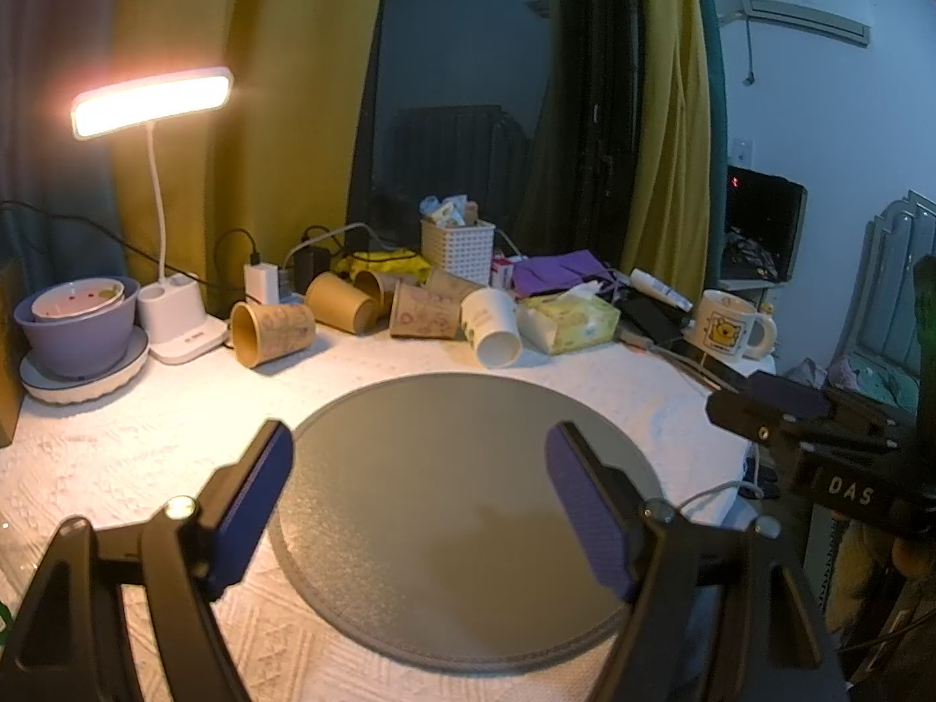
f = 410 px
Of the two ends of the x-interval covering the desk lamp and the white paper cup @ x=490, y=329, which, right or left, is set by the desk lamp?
left
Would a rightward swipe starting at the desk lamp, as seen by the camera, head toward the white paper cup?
yes
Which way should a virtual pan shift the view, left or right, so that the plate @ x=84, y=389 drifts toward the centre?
left
